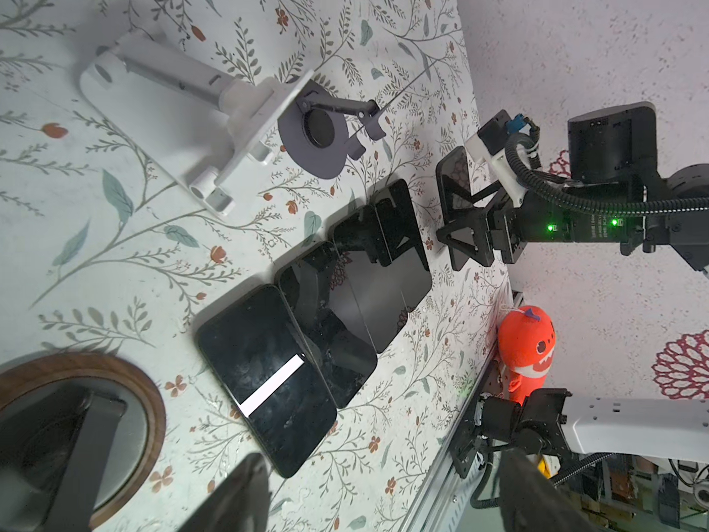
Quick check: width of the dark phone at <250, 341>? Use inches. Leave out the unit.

2.7

